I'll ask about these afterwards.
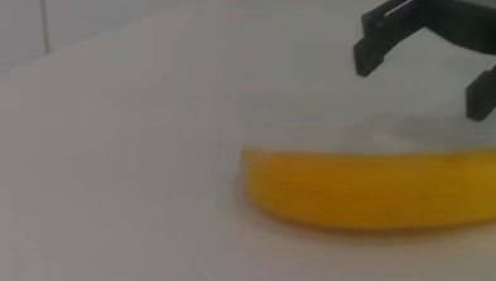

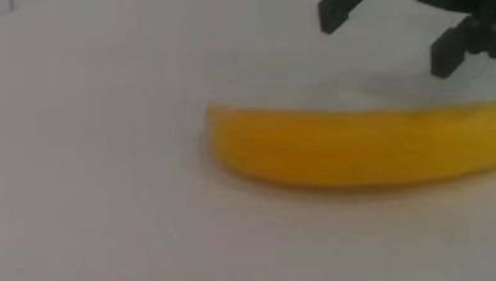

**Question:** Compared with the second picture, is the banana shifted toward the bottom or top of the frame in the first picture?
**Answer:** Bottom.

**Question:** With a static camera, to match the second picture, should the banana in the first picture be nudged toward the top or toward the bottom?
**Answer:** Toward the top.

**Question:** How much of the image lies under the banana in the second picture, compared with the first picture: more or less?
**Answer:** More.

